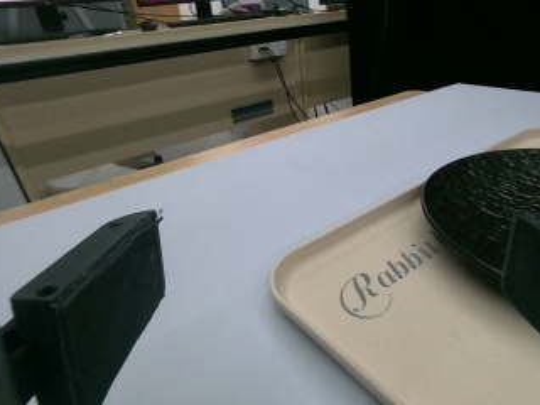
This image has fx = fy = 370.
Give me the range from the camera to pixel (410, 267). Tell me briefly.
Estimated at 22.3 cm.
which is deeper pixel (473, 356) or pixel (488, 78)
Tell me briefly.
Farther: pixel (488, 78)
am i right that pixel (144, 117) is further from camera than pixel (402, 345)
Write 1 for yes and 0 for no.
1
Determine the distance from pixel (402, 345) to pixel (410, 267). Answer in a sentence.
I get 6.1 cm.
